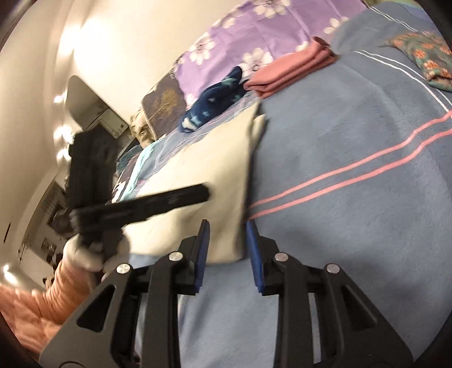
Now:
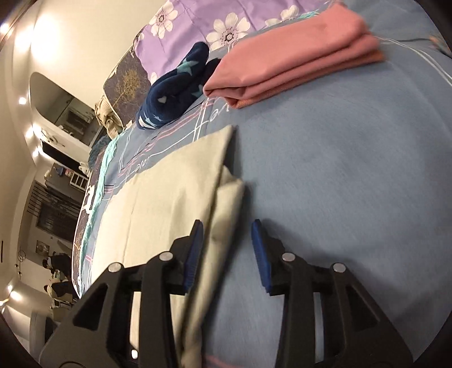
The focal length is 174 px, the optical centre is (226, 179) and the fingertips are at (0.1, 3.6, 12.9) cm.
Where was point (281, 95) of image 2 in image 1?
[285, 88]
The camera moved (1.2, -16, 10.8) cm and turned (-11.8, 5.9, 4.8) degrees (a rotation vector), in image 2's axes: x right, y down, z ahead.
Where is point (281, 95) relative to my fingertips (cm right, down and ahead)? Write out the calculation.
Match in image 1: (285, 88)
Lens distortion: too large to triangulate
Depth by eye ~ 15.0 cm
Right of the camera ~ 5.4 cm
Down from the camera ~ -8.2 cm
From the fingertips = (right, down, depth) - fingertips = (5.4, -8.2, 15.0) - (0.1, 3.6, 12.9) = (5.3, -11.8, 2.1) cm
Would the fingertips close on that exact spot? no
